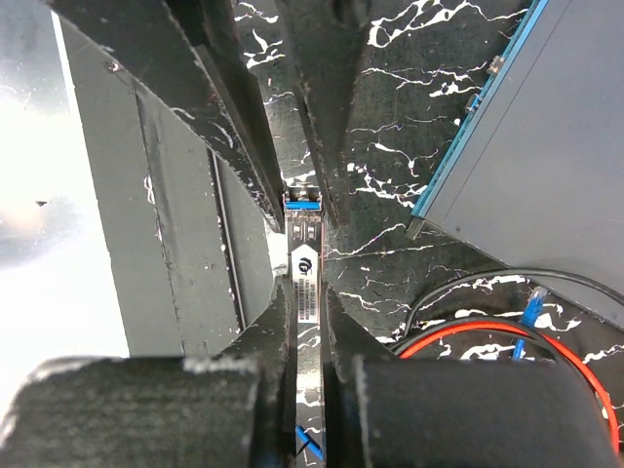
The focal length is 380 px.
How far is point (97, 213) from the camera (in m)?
0.380
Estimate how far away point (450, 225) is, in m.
0.323
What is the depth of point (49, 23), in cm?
36.6
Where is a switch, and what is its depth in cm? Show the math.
Position in the image: (556, 146)
Edge pixels: (518, 27), (518, 266)
Size in pixels = 266 − 27 = 239 px
Real size ≈ 20.5 cm
Depth = focal length × real size / size in pixels = 380 × 20.5 / 239 = 32.6 cm
